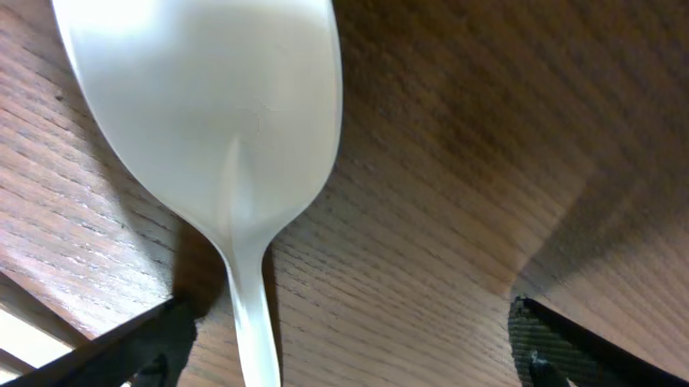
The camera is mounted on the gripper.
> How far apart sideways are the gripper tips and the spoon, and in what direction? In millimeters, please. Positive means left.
+22
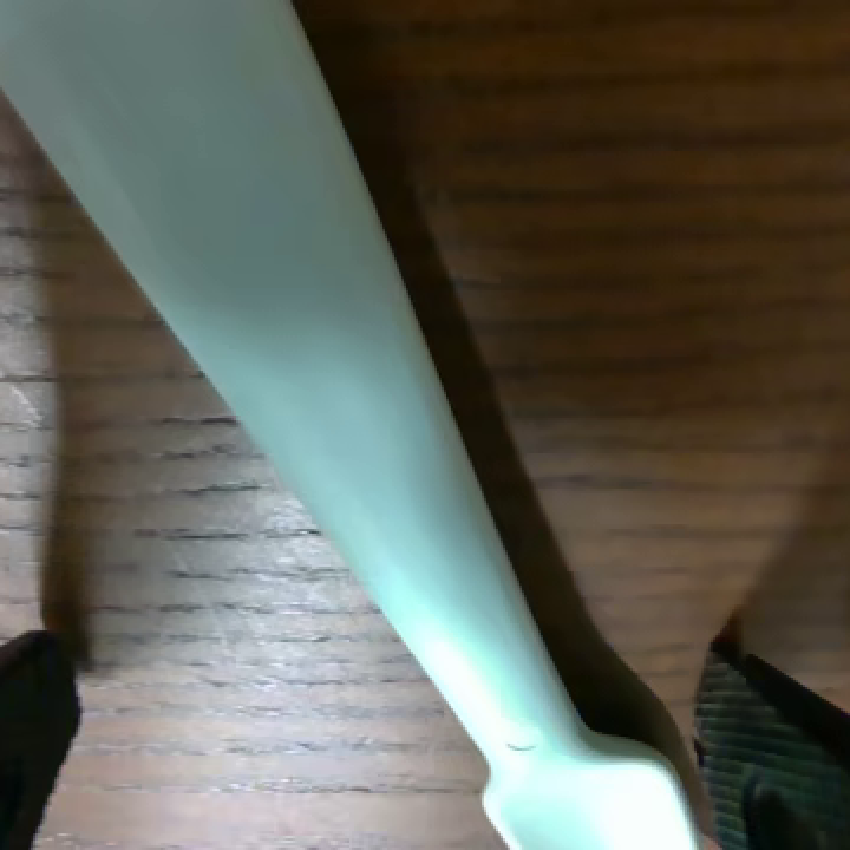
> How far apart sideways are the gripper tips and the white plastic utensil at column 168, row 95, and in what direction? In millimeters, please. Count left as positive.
+15
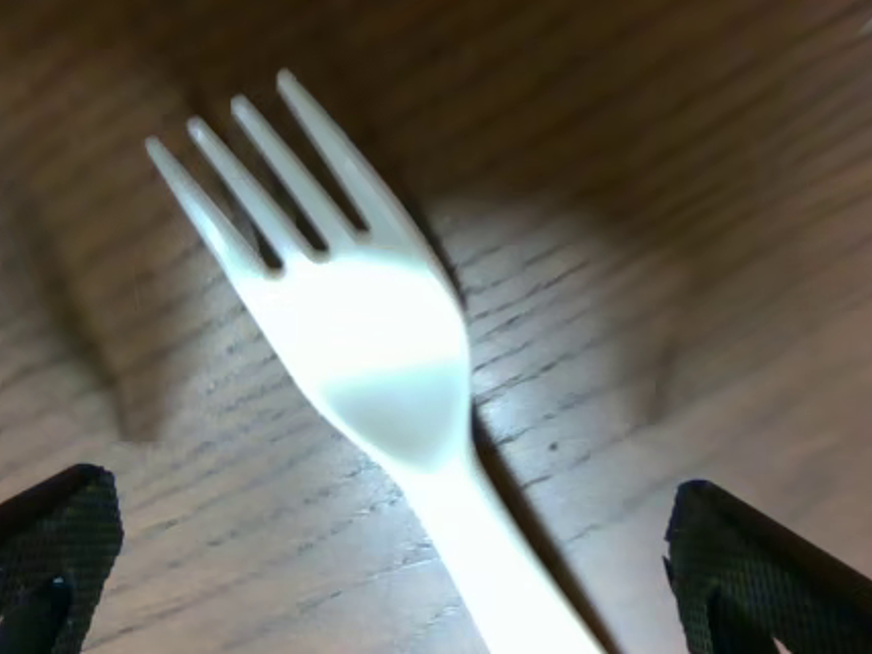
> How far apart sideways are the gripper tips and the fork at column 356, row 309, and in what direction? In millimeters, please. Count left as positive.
+4
